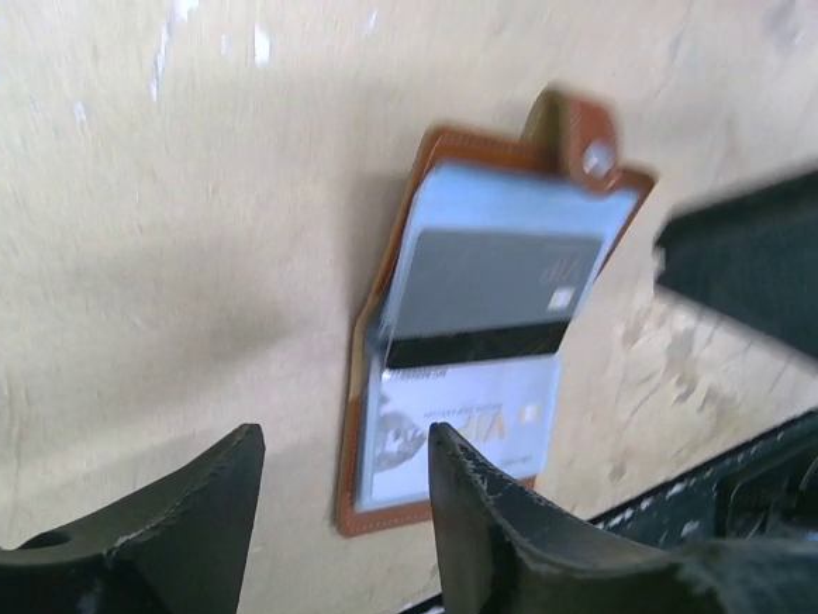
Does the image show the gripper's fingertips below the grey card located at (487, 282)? Yes.
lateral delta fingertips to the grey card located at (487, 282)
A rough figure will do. 5 cm to the right, roughly.
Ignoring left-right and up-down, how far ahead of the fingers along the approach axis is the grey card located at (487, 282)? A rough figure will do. I'd say 6 cm.
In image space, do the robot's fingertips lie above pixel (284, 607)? Yes.
